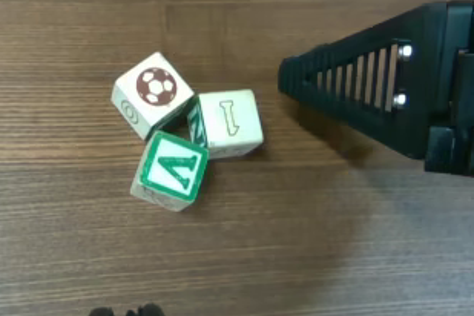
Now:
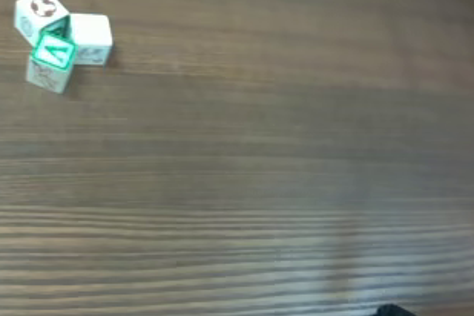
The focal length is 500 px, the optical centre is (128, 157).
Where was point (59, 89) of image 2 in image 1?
[178, 208]
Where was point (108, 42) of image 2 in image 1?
[255, 137]
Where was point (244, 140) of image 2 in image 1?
[445, 270]
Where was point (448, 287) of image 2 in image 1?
out of view
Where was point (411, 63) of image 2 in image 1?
out of view
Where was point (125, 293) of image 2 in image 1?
out of view
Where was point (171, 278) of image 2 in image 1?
out of view
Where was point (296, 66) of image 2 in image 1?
out of view
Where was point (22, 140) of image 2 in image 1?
[126, 294]
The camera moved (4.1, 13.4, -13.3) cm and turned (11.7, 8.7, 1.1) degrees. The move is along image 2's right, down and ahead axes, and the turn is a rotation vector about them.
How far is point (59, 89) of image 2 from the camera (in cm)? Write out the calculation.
In image 1: (178, 208)
Lens distortion: small
With the camera's turn undone = (178, 208) rotated by (-11.7, -8.7, -1.1) degrees = (104, 314)
Parallax in y = 314 - 89 = 225 px
Pixels from centre = 314 - 157 = 157 px
Depth = (focal length * move down - pixels from centre * move ahead) / parallax = (500 * 13.4 - 157 * (-13.3)) / 225 = (6700 - (-2088.1)) / 225 = 8788.1 / 225 = 39.1 cm
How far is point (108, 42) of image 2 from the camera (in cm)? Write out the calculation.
In image 1: (255, 137)
Lens distortion: small
With the camera's turn undone = (255, 137) rotated by (-11.7, -8.7, -1.1) degrees = (178, 238)
Parallax in y = 238 - 42 = 196 px
Pixels from centre = 238 - 157 = 81 px
Depth = (focal length * move down - pixels from centre * move ahead) / parallax = (500 * 13.4 - 81 * (-13.3)) / 196 = (6700 - (-1077.3)) / 196 = 7777.3 / 196 = 39.7 cm
